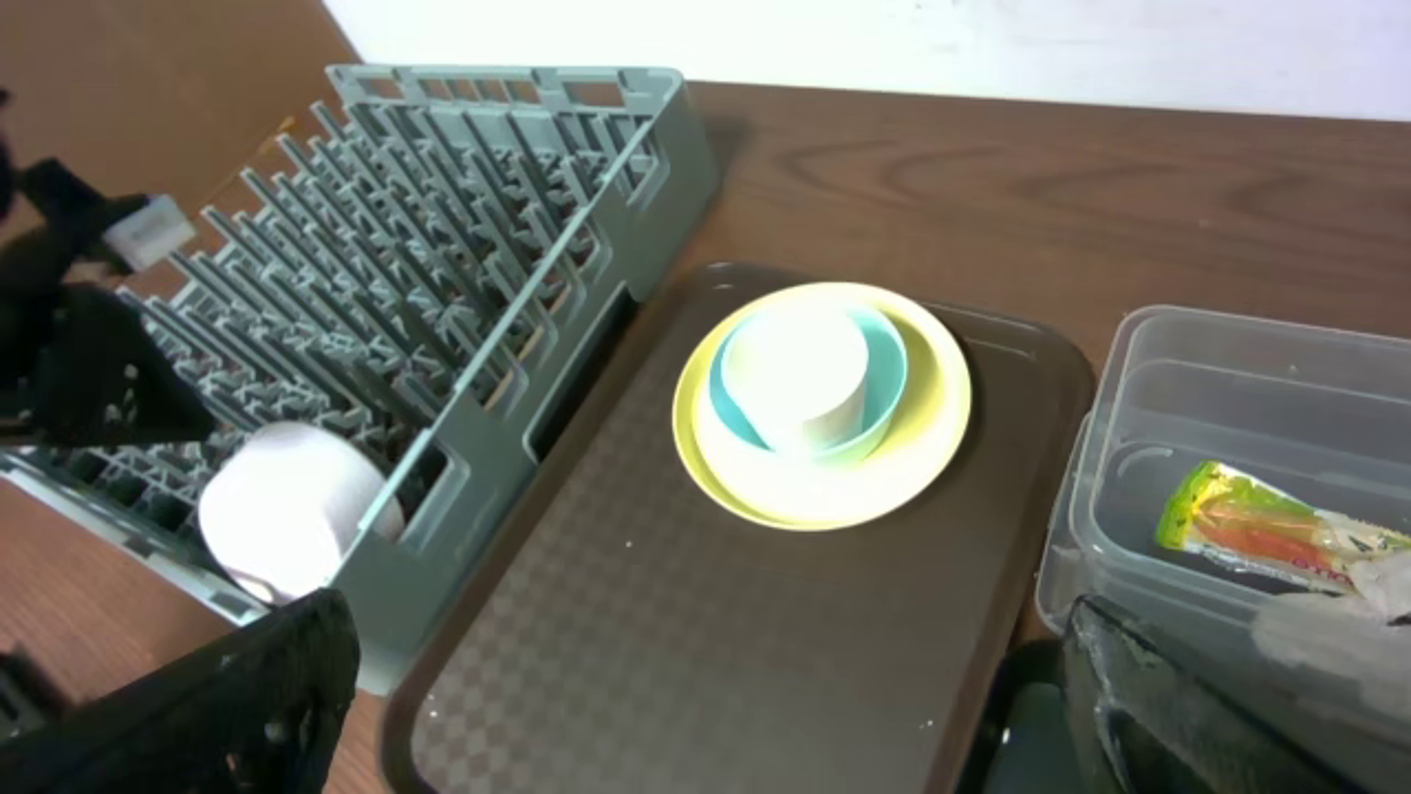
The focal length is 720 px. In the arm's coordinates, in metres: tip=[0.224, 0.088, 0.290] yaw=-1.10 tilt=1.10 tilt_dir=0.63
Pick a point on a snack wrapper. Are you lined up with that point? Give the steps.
Snack wrapper: at (1237, 521)
Going straight down, the gripper lands: below the image
Gap right in the image ≈ 0.181 m
Gap up in the image ≈ 0.127 m
Image right, in the arm's axes = (cos(yaw), sin(yaw)) = (cos(-1.10), sin(-1.10)) = (0.454, -0.891)
Image up, in the arm's axes = (-sin(yaw), cos(yaw)) = (0.891, 0.454)
Move = gap right × image right + gap up × image up = 0.181 × (0.454, -0.891) + 0.127 × (0.891, 0.454) = (0.195, -0.104) m
Goal = tip + move = (0.224, 0.088) + (0.195, -0.104) = (0.419, -0.016) m
Distance to move = √(0.195² + (-0.104)²) = 0.221 m
Lined up (within 0.02 m)? 0.221 ≥ 0.02, so no
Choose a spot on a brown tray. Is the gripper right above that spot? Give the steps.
Brown tray: at (677, 651)
Going straight down, the gripper lands: below the image
Gap right in the image ≈ -0.102 m
Gap up in the image ≈ 0.096 m
Image right, in the arm's axes = (cos(yaw), sin(yaw)) = (cos(-1.10), sin(-1.10)) = (0.454, -0.891)
Image up, in the arm's axes = (-sin(yaw), cos(yaw)) = (0.891, 0.454)
Move = gap right × image right + gap up × image up = -0.102 × (0.454, -0.891) + 0.096 × (0.891, 0.454) = (0.039, 0.134) m
Goal = tip + move = (0.224, 0.088) + (0.039, 0.134) = (0.263, 0.222) m
Distance to move = √(0.039² + 0.134²) = 0.140 m
Lined up (within 0.02 m)? 0.140 ≥ 0.02, so no
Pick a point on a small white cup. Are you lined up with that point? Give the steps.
Small white cup: at (292, 492)
Going straight down, the gripper lands: below the image
Gap right in the image ≈ -0.302 m
Gap up in the image ≈ 0.169 m
Image right, in the arm's axes = (cos(yaw), sin(yaw)) = (cos(-1.10), sin(-1.10)) = (0.454, -0.891)
Image up, in the arm's axes = (-sin(yaw), cos(yaw)) = (0.891, 0.454)
Move = gap right × image right + gap up × image up = -0.302 × (0.454, -0.891) + 0.169 × (0.891, 0.454) = (0.013, 0.346) m
Goal = tip + move = (0.224, 0.088) + (0.013, 0.346) = (0.237, 0.434) m
Distance to move = √(0.013² + 0.346²) = 0.346 m
Lined up (within 0.02 m)? 0.346 ≥ 0.02, so no
